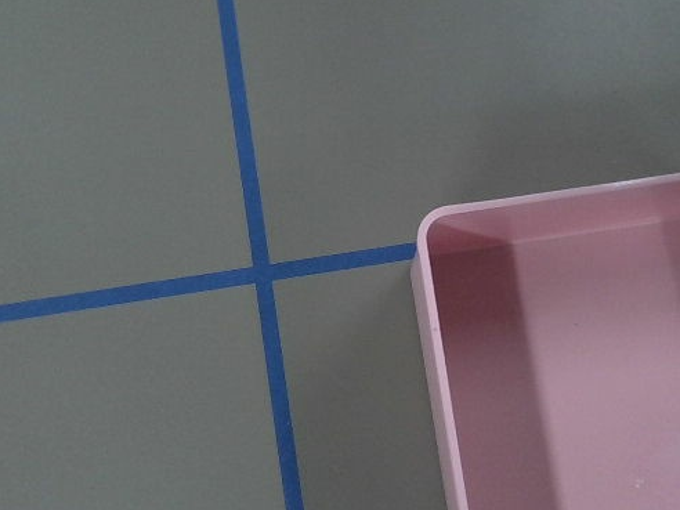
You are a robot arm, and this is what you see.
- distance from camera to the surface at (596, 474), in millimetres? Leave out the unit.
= 377
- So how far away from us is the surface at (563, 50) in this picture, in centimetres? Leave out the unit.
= 41.3
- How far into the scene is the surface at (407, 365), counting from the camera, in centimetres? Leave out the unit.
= 38.7
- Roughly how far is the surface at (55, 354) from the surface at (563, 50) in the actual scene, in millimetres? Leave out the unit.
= 368
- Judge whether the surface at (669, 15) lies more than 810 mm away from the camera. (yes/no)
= no
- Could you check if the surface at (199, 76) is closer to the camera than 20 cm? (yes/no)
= no
